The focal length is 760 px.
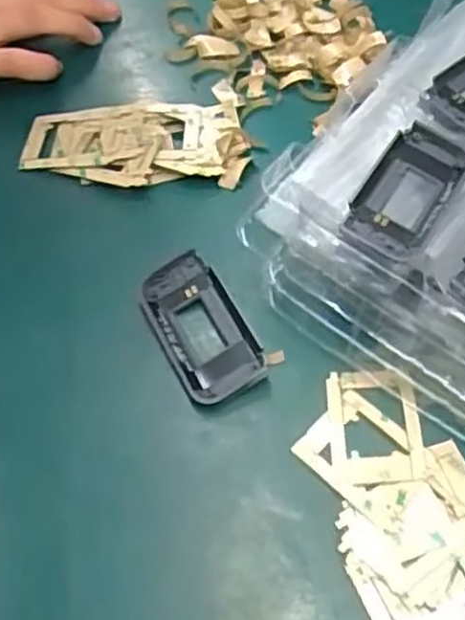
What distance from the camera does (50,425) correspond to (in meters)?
0.36

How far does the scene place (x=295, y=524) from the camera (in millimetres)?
323

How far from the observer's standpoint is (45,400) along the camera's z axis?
362 mm

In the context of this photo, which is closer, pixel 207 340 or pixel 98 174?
pixel 207 340

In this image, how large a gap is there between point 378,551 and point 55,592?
129mm

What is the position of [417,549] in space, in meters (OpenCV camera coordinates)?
(0.074, 0.095, 0.311)

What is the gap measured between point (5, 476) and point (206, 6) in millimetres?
306

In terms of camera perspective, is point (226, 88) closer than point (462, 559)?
No

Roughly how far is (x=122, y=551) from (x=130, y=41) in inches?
11.97

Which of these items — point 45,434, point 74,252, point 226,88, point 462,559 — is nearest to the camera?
point 462,559

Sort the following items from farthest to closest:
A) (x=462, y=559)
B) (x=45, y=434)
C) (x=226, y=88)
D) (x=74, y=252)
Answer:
(x=226, y=88) > (x=74, y=252) > (x=45, y=434) > (x=462, y=559)

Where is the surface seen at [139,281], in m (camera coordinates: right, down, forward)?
(-0.045, -0.015, 0.379)

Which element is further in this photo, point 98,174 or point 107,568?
point 98,174

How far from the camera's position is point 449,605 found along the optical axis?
11.82 inches

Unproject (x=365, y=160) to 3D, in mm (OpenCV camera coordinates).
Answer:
(64, -72, 357)

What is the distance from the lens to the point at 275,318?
370 mm

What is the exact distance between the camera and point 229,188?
0.41 m

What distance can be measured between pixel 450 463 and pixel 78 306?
0.620 ft

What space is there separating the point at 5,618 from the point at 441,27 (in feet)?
1.13

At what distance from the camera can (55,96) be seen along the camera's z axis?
44.1 centimetres

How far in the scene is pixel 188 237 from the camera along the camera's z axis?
384mm

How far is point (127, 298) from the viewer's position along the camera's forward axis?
377 mm

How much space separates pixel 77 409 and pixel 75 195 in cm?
12.2
